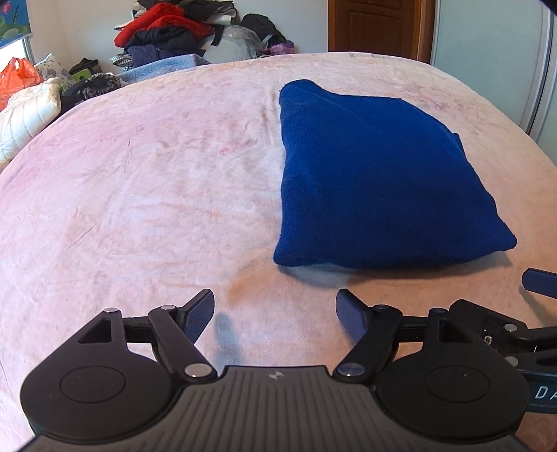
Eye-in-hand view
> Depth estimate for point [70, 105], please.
59.4 cm.
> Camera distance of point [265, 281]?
18.1 cm.
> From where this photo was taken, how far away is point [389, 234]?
17.3 cm.
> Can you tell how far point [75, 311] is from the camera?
16.6 cm.
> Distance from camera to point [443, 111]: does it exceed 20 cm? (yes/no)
Yes.
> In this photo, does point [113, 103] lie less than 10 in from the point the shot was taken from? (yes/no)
No.
